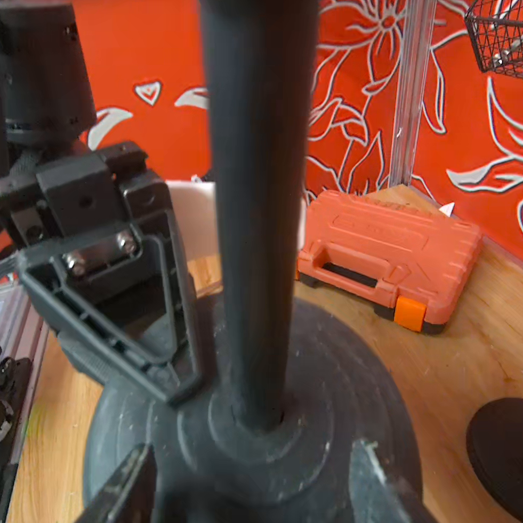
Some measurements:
jaw tip to the pole at pixel (252, 195) distance (inches):
2.8
